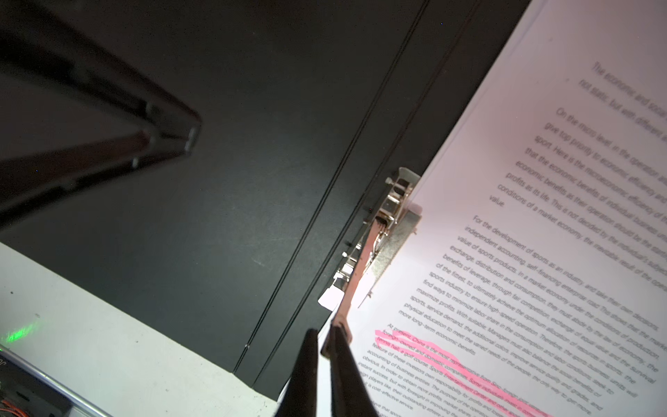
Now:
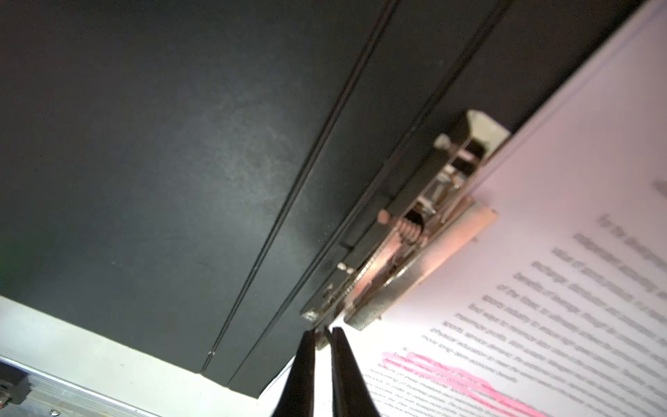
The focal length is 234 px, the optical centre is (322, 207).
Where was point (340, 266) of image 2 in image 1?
[344, 254]
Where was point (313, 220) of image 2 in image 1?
[327, 226]
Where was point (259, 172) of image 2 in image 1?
[300, 199]
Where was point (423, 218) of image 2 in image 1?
[386, 220]
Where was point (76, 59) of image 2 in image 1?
[223, 148]
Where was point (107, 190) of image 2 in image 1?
[214, 212]
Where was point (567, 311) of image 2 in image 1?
[482, 282]
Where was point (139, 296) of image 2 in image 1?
[208, 290]
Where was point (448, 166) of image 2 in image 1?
[393, 192]
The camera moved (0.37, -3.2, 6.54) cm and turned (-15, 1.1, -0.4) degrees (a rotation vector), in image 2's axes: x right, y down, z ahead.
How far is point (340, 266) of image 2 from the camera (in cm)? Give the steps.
Match in image 1: (344, 254)
Lens distortion: small
Corrected for the turn = (344, 254) rotated by (15, -1.1, 0.4) degrees = (339, 192)
Shift in y = 192 - 266 = -74 px
Pixels from centre = 192 - 207 = -15 px
Depth = (focal length * move down - pixels from centre * move ahead) / shift = (234 * (-3.2) - (-15) * 6.54) / (-74) = (-748.8 - (-98.1)) / (-74) = -650.7 / (-74) = 8.8 cm
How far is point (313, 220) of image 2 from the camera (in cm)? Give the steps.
Match in image 1: (327, 226)
Lens distortion: small
Corrected for the turn = (327, 226) rotated by (15, -1.1, 0.4) degrees = (323, 164)
Shift in y = 164 - 220 = -56 px
Pixels from centre = 164 - 207 = -43 px
Depth = (focal length * move down - pixels from centre * move ahead) / shift = (234 * (-3.2) - (-43) * 6.54) / (-56) = (-748.8 - (-281.22)) / (-56) = -467.58 / (-56) = 8.3 cm
